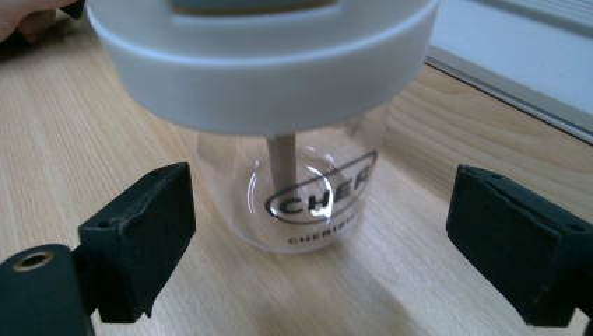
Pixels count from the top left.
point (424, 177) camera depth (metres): 0.160
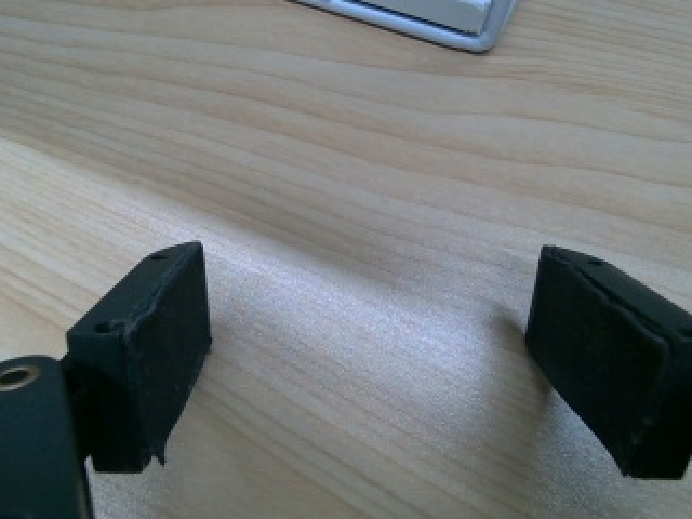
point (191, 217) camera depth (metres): 0.120
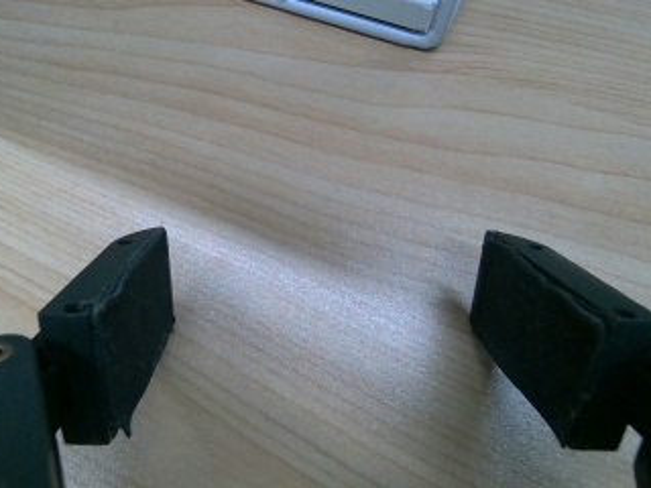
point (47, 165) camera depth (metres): 0.121
